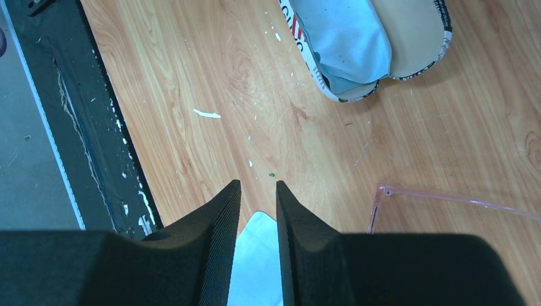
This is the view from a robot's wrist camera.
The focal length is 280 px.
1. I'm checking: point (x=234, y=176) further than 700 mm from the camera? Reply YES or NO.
NO
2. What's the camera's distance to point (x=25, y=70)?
approximately 38.2 cm
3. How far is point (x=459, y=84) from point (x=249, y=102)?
approximately 17.9 cm
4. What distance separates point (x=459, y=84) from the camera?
approximately 21.4 cm
